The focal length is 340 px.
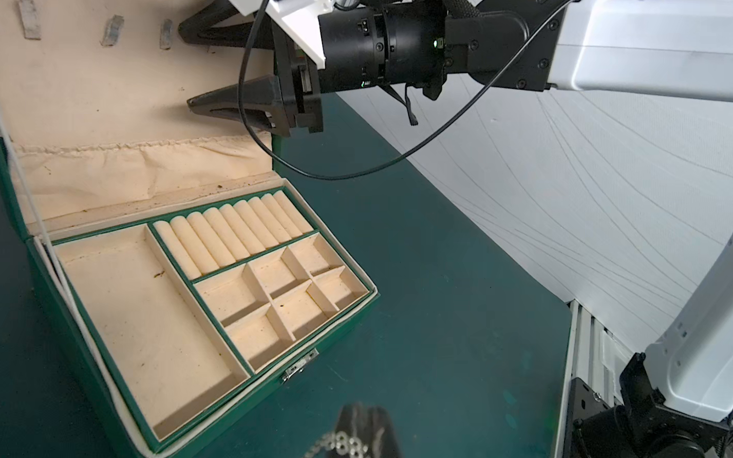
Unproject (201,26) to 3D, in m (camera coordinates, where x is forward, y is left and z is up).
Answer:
(0.246, 0.117, 0.134)

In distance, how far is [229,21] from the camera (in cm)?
25.8

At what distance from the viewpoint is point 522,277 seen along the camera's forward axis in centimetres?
64.2

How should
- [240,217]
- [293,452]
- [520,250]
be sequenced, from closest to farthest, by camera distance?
[293,452]
[240,217]
[520,250]

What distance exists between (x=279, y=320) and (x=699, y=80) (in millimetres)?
341

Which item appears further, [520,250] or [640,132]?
[520,250]

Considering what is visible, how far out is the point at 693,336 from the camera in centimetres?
32.9

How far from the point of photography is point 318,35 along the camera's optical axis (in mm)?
219

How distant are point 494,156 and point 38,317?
2.247 feet

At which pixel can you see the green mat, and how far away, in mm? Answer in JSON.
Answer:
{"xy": [411, 361], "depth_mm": 394}

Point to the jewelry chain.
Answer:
(347,447)

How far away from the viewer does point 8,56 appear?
0.192 meters

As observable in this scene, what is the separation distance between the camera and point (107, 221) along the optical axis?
256 mm

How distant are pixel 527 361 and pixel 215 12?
52.7 centimetres

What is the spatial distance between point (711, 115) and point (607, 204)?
17.2 cm

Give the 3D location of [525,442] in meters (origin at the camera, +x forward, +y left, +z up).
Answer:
(0.398, -0.183, -0.232)

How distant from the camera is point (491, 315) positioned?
0.526 m

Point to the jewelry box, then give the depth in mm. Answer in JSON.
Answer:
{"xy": [146, 318], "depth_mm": 238}

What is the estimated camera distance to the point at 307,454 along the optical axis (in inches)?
11.11

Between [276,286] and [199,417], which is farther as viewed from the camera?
[276,286]
